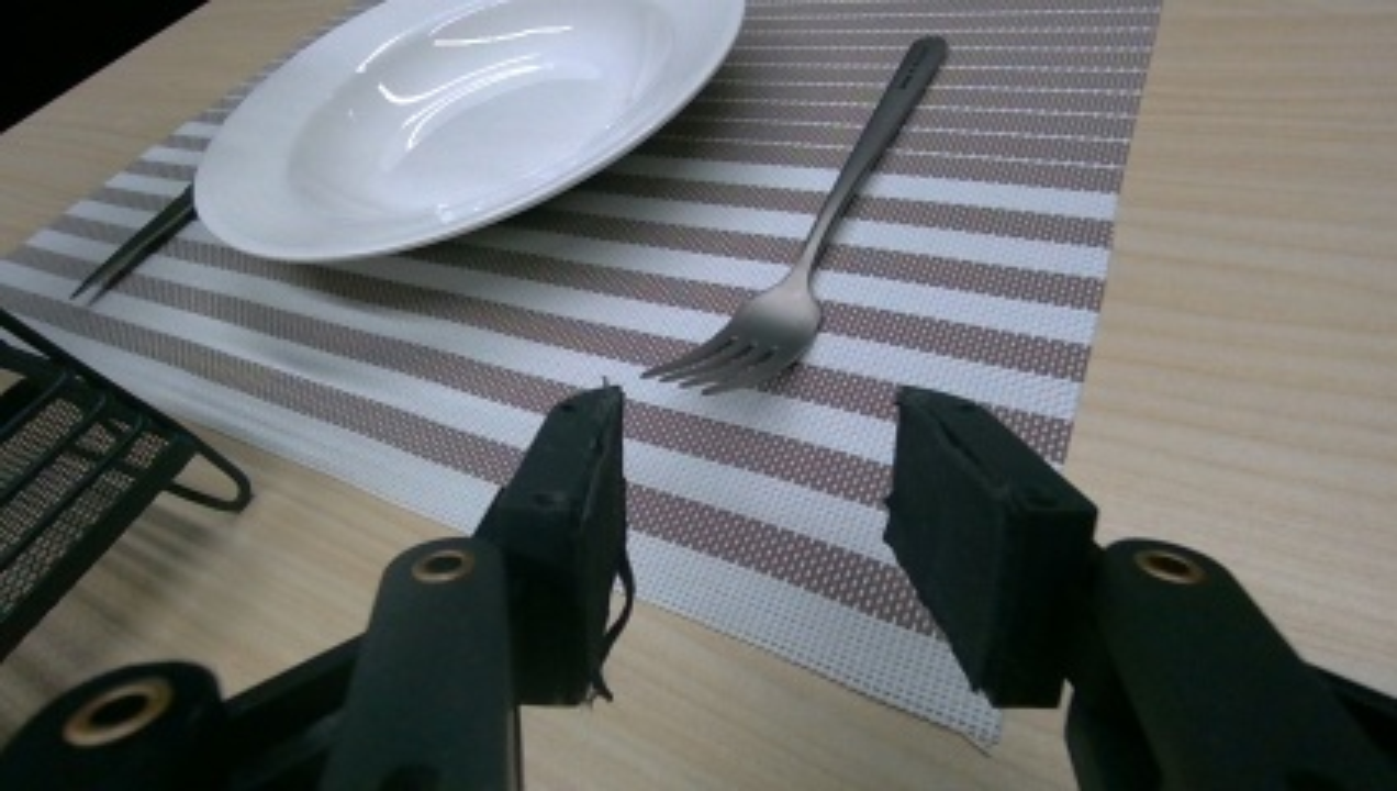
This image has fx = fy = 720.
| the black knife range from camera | 12.5 inches |
